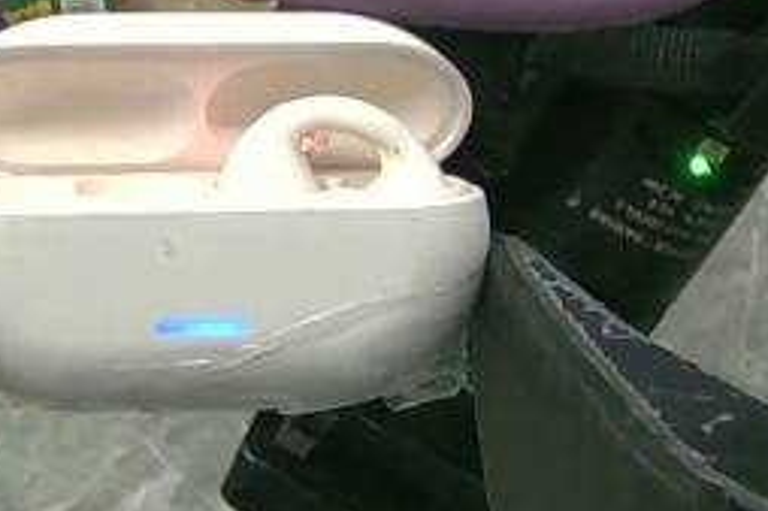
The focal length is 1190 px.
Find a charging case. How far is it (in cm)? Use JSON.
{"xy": [101, 270], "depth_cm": 12.9}
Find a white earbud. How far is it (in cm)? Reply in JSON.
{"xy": [270, 164], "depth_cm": 13.3}
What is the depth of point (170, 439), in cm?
47.9
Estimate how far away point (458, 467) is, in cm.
29.1
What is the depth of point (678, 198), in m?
0.262
